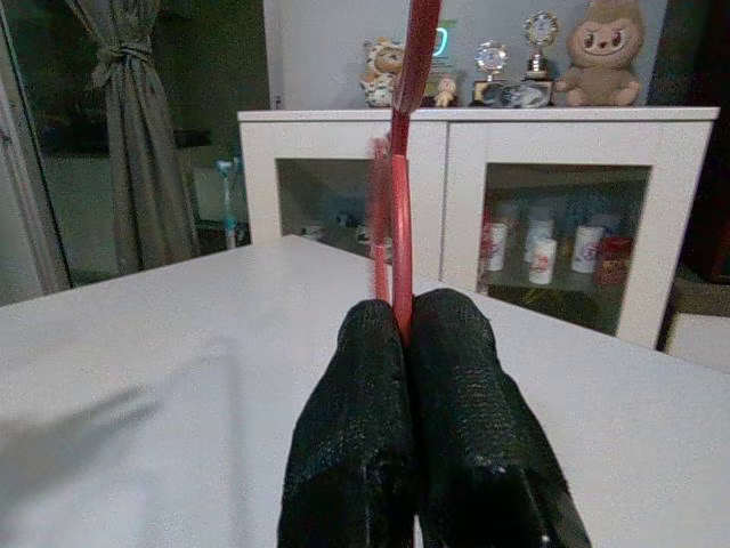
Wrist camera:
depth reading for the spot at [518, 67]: 104.4 centimetres
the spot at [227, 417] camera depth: 32.8 centimetres
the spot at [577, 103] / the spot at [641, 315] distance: 47.6 centimetres
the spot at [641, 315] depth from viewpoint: 82.8 centimetres
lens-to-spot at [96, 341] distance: 43.9 centimetres
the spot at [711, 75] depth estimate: 89.4 centimetres
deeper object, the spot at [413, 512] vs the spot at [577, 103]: the spot at [577, 103]
